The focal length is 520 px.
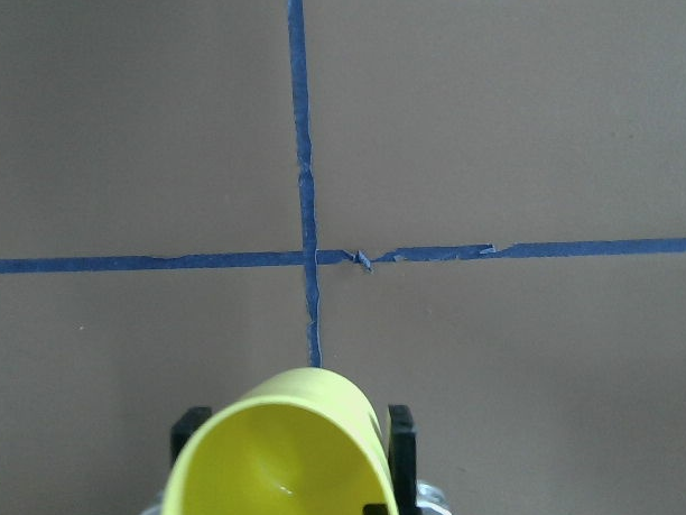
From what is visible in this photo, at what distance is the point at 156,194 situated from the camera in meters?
0.349

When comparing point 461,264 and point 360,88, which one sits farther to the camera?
point 461,264

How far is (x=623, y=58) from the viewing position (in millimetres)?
328

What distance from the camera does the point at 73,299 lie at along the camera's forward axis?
1.196ft

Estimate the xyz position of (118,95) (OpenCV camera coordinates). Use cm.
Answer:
(-14.6, -10.5, 33.6)

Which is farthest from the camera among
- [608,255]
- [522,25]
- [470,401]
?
[470,401]

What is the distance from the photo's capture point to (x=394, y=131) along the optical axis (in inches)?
13.34

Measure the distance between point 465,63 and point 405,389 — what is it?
8.92 inches

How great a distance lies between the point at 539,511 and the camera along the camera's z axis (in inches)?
15.50

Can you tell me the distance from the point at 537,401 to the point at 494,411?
0.103 feet

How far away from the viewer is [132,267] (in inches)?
14.15

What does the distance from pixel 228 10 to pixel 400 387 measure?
0.914 ft

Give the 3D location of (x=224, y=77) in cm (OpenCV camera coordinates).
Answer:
(-7.6, -11.5, 33.3)

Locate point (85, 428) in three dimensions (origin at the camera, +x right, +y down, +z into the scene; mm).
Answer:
(-191, 127, 385)

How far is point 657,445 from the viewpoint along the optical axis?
38.1 cm

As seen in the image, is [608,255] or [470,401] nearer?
[608,255]

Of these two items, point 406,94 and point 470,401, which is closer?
point 406,94

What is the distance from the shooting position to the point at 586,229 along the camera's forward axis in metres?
0.350

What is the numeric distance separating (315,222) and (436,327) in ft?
0.369

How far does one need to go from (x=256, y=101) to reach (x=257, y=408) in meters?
0.215

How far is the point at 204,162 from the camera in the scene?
34.4 centimetres

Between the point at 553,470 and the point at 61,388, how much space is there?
368mm

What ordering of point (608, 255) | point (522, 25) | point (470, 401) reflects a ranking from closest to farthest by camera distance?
1. point (522, 25)
2. point (608, 255)
3. point (470, 401)
